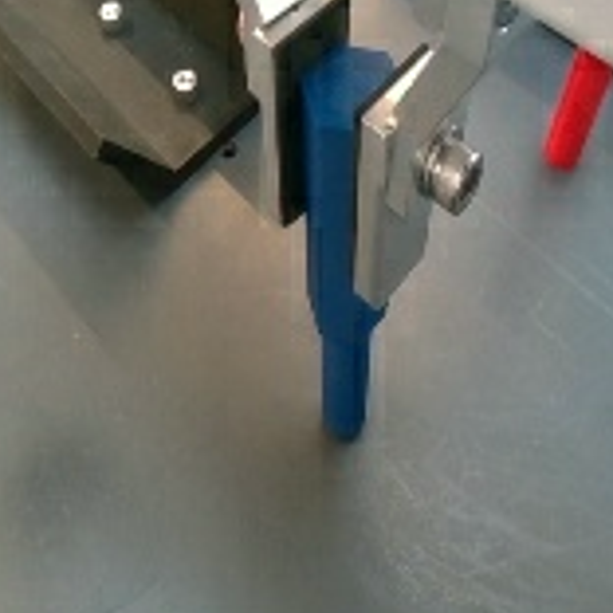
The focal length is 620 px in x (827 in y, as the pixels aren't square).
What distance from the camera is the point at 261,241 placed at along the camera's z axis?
0.24 metres

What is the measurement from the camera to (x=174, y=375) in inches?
8.52

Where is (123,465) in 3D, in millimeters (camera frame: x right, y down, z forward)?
(-60, 40, 201)

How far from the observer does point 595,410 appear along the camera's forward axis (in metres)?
0.21

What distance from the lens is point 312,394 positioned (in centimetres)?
21.4

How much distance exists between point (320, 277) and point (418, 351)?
7.4cm

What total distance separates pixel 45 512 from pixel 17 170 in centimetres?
11.7

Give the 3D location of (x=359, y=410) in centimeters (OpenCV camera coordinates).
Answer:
(1.8, 2.6, 20.1)

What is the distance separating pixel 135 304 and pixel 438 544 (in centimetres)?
12.5

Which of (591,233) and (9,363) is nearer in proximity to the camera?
(9,363)

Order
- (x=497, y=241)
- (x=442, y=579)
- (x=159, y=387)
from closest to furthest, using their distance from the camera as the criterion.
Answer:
(x=442, y=579) → (x=159, y=387) → (x=497, y=241)

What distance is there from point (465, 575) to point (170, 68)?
19.9 cm

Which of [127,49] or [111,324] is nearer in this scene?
[111,324]

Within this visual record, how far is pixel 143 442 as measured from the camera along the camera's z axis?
20.5 cm

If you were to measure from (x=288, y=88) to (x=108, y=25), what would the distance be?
0.18m

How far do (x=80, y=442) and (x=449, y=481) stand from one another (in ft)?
0.41

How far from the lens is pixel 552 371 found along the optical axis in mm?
220

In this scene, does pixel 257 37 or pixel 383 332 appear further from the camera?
pixel 383 332

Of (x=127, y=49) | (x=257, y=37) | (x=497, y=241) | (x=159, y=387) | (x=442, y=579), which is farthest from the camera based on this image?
(x=127, y=49)

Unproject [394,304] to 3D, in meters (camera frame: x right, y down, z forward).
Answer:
(0.033, 0.000, 0.231)

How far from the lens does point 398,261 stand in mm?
144

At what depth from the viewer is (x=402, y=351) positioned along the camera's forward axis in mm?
222

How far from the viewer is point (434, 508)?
0.20 m
